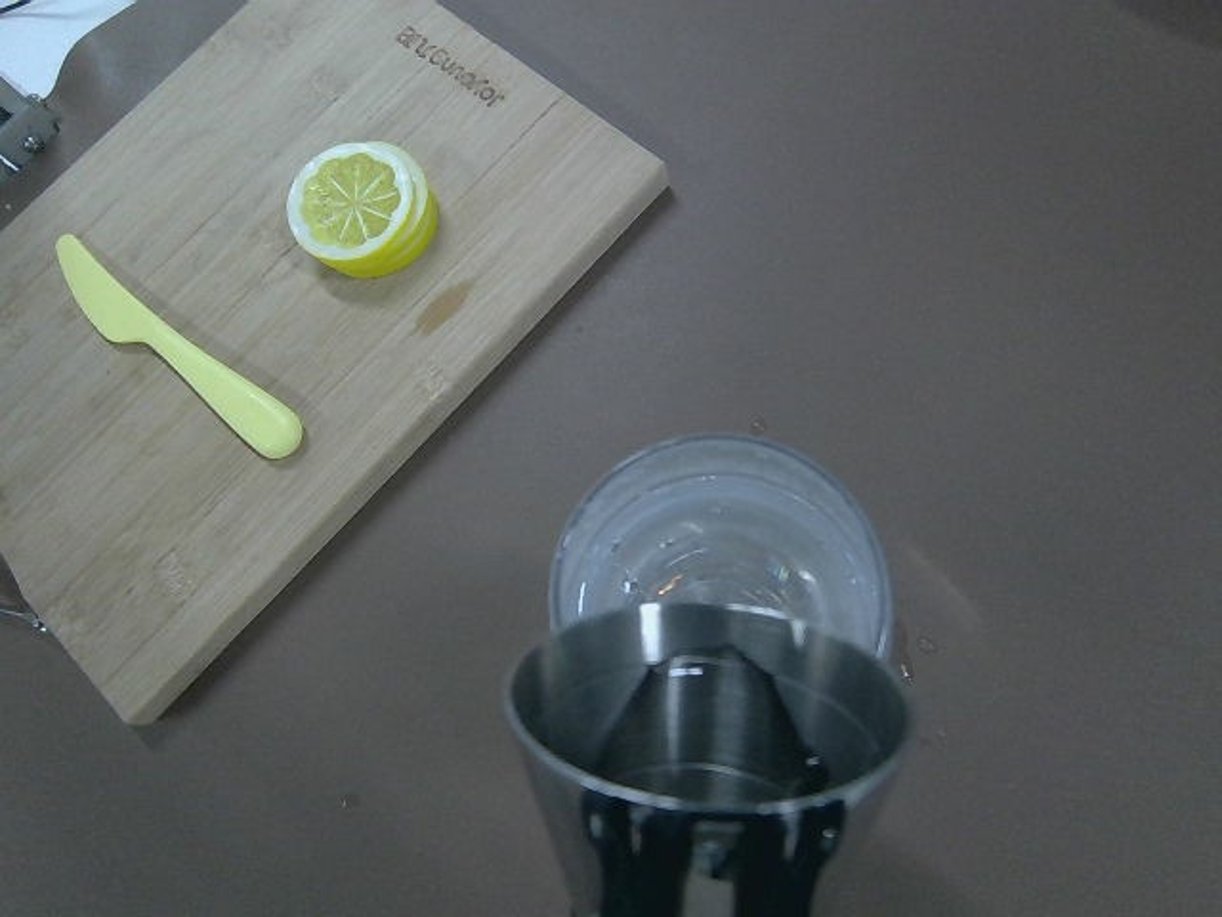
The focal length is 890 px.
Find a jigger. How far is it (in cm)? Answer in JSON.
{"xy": [711, 746], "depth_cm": 17.5}
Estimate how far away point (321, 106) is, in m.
0.433
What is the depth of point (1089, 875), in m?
0.312
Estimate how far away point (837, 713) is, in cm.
16.7
